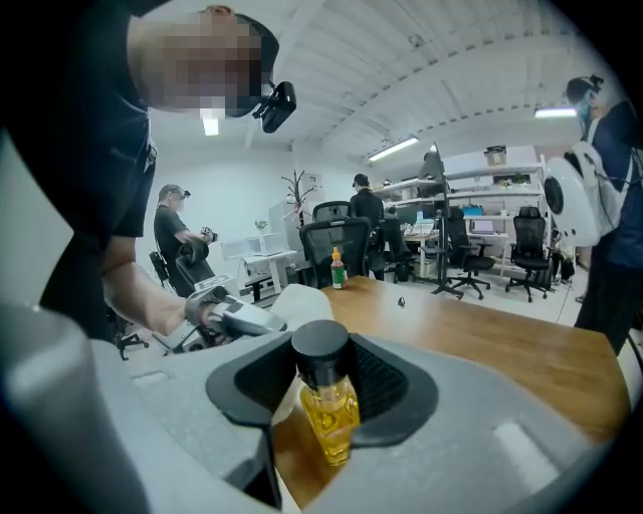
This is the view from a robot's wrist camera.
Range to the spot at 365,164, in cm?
Its depth is about 371.6 cm.
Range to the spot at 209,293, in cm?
I'd say 18.3 cm.
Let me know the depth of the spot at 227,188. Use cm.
About 220.9 cm from the camera.
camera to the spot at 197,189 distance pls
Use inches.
76.9 in or so.
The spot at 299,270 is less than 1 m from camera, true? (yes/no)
no
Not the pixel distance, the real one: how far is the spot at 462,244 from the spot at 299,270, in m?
Straight line: 2.278 m.
